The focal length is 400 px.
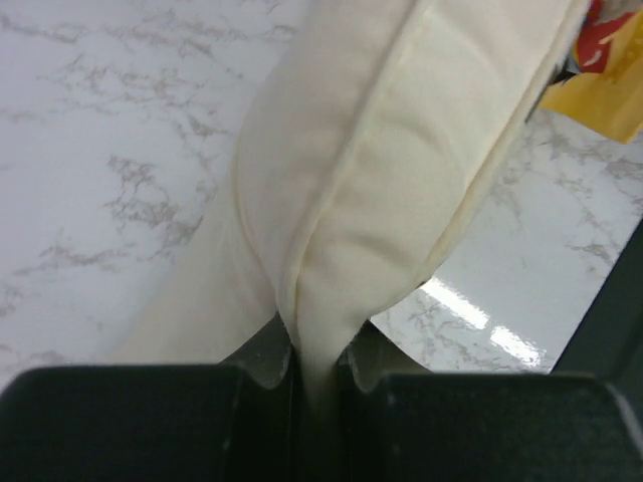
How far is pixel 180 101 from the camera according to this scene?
414 millimetres

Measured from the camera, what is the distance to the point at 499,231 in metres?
0.405

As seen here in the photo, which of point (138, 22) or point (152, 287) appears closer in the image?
point (152, 287)

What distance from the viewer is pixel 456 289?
39.2 centimetres

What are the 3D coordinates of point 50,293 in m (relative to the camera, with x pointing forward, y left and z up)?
(0.374, 0.265, -0.049)

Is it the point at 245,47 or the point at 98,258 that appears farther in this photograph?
the point at 245,47

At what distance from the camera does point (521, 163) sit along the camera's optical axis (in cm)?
41.9

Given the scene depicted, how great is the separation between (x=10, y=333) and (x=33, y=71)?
0.272 metres

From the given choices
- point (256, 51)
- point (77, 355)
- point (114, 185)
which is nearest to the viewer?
point (77, 355)

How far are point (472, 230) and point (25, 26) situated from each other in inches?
20.64

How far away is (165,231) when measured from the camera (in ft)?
1.277

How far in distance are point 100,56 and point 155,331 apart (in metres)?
0.300

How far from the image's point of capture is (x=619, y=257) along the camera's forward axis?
0.406 m

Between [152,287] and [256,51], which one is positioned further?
[256,51]

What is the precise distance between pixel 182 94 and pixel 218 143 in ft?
0.223

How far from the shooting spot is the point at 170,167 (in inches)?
15.79

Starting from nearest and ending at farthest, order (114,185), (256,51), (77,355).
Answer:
(77,355) → (114,185) → (256,51)

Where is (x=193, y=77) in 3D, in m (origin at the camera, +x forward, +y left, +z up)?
(0.420, 0.144, 0.177)

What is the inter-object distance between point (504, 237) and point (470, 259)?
44 mm

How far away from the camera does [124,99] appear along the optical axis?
0.412m

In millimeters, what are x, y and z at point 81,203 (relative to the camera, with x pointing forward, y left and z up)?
(390, 245, 39)

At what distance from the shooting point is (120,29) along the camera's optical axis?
0.427 meters

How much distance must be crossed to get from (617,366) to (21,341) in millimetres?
572
